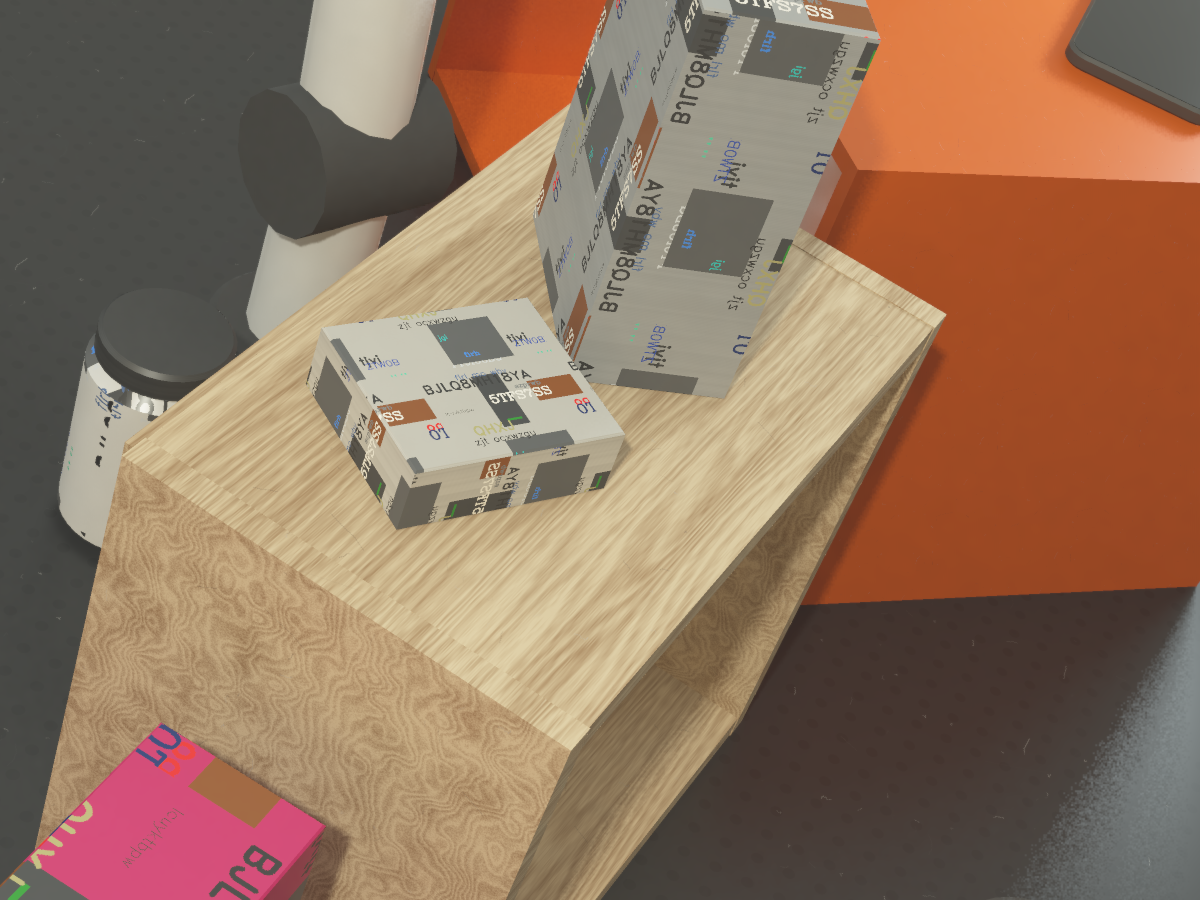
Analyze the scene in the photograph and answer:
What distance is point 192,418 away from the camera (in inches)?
31.56

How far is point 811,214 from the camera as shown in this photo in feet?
4.576

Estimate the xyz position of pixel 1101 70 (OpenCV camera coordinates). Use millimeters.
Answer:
(228, -173, 1105)

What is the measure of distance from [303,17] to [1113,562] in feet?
1.891

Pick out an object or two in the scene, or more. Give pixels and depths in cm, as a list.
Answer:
- box (690, 178): 81.4 cm

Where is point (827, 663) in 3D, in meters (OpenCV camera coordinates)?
(0.110, 0.104, 1.178)

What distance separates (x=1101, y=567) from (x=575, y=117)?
1.612 feet

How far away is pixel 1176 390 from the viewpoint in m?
1.172

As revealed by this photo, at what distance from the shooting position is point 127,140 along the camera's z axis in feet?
4.315

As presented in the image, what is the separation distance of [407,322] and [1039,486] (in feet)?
1.531

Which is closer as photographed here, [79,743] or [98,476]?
[79,743]

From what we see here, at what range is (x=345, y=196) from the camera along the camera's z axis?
1089 millimetres

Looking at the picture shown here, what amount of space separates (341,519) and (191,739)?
106 mm

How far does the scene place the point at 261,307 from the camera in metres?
1.166

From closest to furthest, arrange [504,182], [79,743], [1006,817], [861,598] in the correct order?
[79,743], [504,182], [1006,817], [861,598]

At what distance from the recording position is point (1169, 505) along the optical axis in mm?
1240

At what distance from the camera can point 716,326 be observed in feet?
2.832

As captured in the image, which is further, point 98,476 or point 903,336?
point 98,476
